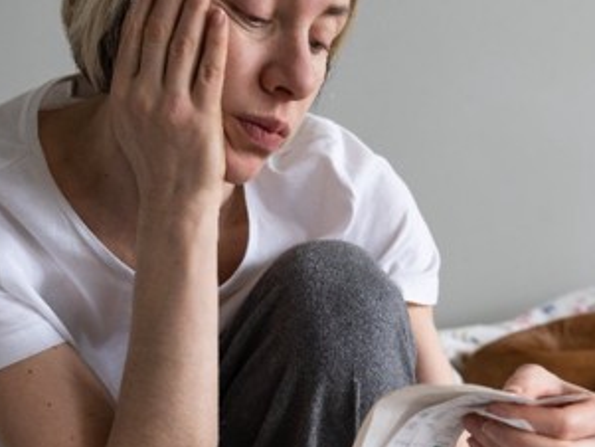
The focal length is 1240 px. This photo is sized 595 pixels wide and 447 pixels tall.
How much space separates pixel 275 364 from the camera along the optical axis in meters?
1.02

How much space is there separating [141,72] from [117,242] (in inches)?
7.1

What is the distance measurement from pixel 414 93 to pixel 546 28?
0.32m

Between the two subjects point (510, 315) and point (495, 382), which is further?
point (510, 315)

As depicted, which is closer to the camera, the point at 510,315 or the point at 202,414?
the point at 202,414

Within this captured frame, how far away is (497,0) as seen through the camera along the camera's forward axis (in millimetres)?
2656

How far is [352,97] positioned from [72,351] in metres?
1.77

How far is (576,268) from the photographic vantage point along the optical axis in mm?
2690

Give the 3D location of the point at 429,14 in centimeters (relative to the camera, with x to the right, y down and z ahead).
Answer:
(29, -45, 268)

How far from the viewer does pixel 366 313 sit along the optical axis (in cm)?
101

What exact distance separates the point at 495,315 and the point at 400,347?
5.64ft

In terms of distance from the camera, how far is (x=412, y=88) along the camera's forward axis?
2.70 metres

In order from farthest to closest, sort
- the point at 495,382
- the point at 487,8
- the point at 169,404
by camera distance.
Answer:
the point at 487,8
the point at 495,382
the point at 169,404

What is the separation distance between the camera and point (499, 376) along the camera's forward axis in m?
2.07

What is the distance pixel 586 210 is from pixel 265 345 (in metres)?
1.77

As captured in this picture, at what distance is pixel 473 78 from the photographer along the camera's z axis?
268 centimetres

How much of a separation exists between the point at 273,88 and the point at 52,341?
0.89 ft

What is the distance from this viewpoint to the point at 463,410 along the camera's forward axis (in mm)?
854

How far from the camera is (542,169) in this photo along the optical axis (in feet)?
8.81

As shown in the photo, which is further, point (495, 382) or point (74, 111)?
point (495, 382)

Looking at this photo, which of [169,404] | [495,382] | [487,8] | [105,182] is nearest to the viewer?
[169,404]

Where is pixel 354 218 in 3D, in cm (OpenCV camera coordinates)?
(5, 0, 117)

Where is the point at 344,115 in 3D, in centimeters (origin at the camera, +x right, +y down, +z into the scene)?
(10, -23, 272)
